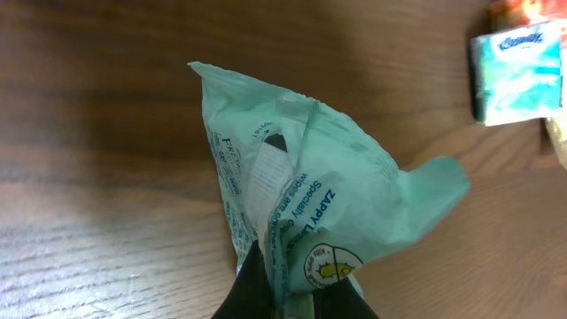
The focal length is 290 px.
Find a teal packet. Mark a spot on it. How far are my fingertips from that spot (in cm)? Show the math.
Where the fingertips would meet: at (280, 263), depth ≈ 9.5 cm
Teal packet: at (322, 198), depth ≈ 6.4 cm
Forward = object depth − fingertip depth = 6.4 − 9.5 = -3.1 cm
Right of the fingertips ≈ 0.9 cm
Down from the fingertips ≈ -2.6 cm
Distance = √(forward² + right² + down²) = √((-3.1)² + 0.9² + (-2.6)²) = 4.1 cm
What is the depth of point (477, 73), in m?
0.252
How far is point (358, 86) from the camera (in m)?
0.192
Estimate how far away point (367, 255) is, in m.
0.063
